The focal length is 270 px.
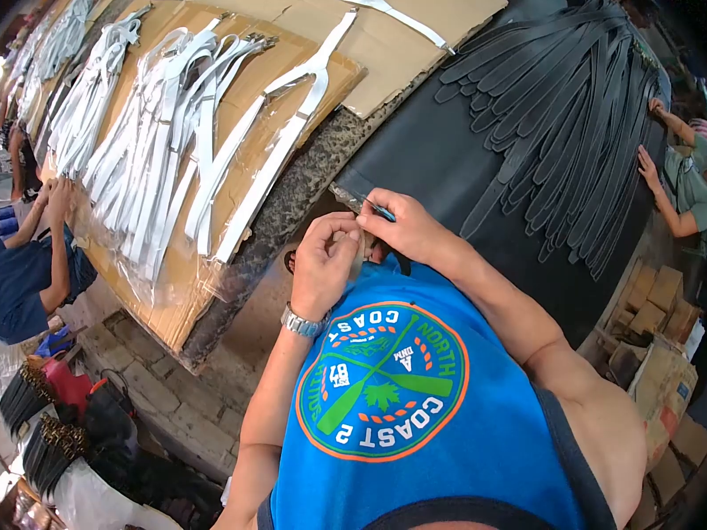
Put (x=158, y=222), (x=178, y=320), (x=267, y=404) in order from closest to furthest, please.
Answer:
1. (x=267, y=404)
2. (x=158, y=222)
3. (x=178, y=320)

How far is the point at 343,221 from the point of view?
0.344m

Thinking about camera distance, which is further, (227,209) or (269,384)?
(227,209)

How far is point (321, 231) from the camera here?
1.065ft

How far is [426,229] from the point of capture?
30.6 cm

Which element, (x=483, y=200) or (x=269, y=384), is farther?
(x=483, y=200)

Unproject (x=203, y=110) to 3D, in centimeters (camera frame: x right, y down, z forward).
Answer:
(-28.8, -30.8, 40.9)

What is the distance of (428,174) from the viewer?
505mm

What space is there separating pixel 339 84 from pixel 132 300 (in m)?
0.702

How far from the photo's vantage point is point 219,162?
449mm

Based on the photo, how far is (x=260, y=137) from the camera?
0.441 meters

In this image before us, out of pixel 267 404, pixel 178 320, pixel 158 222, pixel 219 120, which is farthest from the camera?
pixel 178 320

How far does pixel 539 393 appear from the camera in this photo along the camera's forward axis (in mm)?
169

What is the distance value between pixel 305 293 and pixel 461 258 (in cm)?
18.6

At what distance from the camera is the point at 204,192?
1.524 ft

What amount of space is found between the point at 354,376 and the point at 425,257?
0.155 meters

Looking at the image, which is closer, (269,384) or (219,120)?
(269,384)

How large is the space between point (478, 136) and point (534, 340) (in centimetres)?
41.0

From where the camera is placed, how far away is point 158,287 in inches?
20.70

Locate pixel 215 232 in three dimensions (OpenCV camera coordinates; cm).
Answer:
(-27.4, -6.8, 48.9)

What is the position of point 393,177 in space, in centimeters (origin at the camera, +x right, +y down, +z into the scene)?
(8.0, -17.2, 50.9)

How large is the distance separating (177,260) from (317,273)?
1.306ft

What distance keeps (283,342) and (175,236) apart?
1.257 feet
